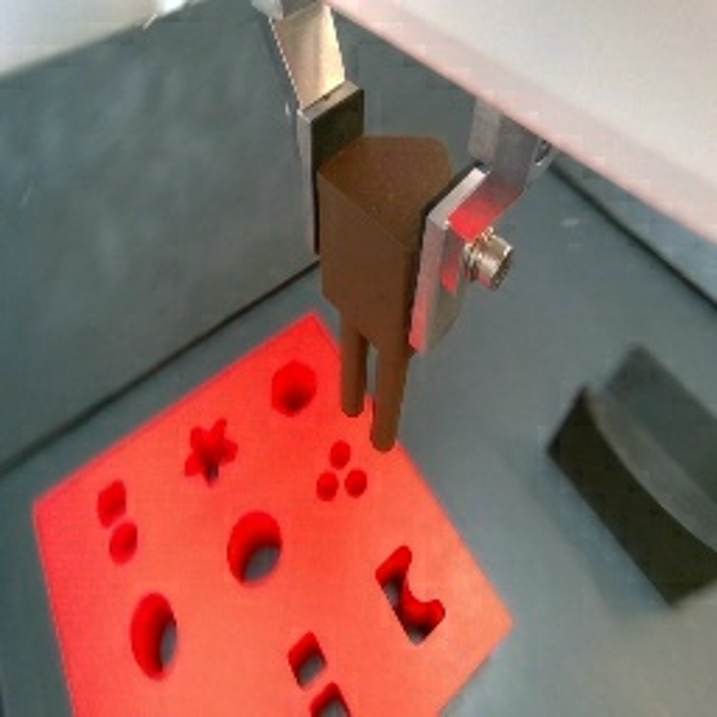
**Question:** Estimate the camera's range to pixel <659, 390>.
**Answer:** 36.2 centimeters

**Question:** In this picture, how far from the camera is pixel <236, 110>?
**Answer:** 41.1 centimeters

**Question:** How far does pixel <665, 480> lie from the point of view of this shot?
**Answer:** 35.0 centimeters

**Question:** What is the distance between the camera and pixel <40, 144>?
**Answer:** 35.0 centimeters

**Question:** Does pixel <642, 340> appear closer to the camera than pixel <665, 373> in this picture? (Y/N)
**Answer:** N

